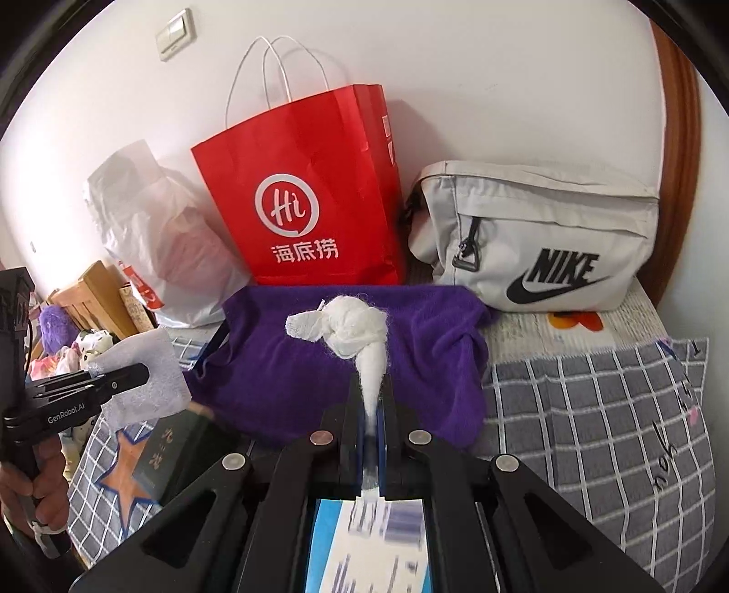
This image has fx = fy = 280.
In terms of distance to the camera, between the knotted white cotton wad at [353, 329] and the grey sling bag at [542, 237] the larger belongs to the grey sling bag.
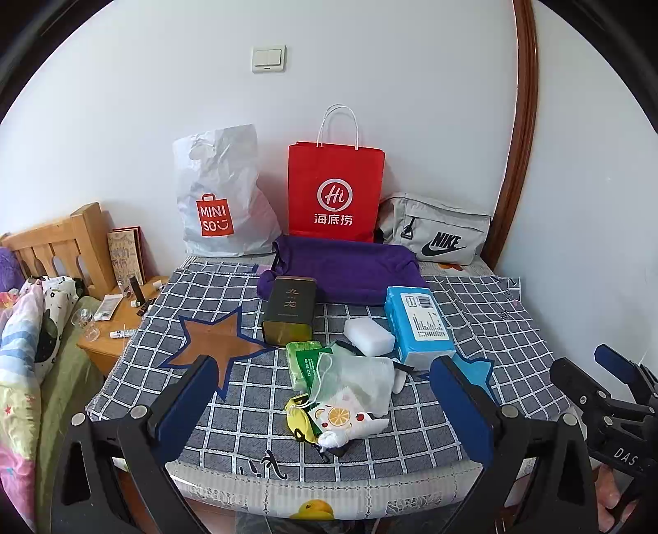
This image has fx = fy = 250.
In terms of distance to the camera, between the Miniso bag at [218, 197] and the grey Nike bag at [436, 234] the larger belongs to the grey Nike bag.
